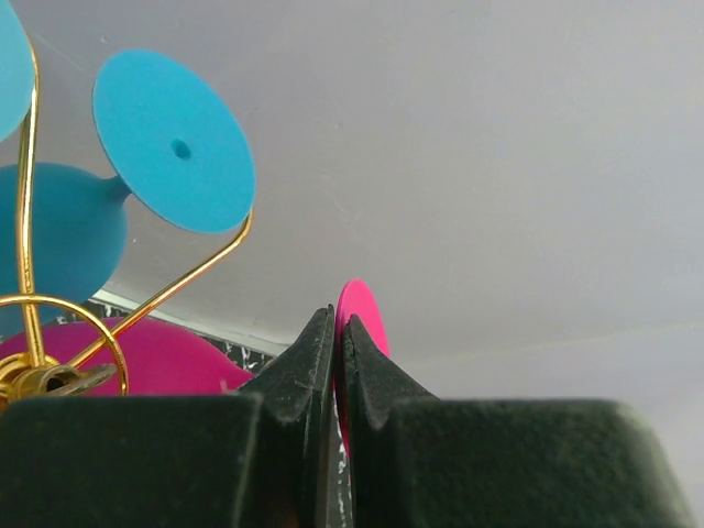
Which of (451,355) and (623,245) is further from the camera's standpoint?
(451,355)

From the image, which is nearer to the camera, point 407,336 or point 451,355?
point 407,336

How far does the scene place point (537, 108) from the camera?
1.080 feet

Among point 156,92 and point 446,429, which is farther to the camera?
point 156,92

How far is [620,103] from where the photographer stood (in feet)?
1.086

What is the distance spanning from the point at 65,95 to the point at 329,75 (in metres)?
0.174

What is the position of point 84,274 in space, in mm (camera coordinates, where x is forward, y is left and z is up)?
(215, 131, -4)

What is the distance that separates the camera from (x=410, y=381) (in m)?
0.088

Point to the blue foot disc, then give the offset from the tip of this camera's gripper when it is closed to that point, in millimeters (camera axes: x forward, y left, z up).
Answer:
(174, 140), offset (18, 65, 68)

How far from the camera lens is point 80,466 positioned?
3.1 cm

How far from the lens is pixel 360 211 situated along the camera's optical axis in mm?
433

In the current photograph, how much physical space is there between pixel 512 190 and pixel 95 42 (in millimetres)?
360

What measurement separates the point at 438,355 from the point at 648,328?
40.0cm

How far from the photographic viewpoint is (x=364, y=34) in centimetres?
26.3

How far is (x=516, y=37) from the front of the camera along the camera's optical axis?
0.274 meters

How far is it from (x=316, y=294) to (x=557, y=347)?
1.802 feet

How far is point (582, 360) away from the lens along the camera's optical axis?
826mm

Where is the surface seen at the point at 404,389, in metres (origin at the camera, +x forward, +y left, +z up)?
(0.082, -0.011, -0.023)
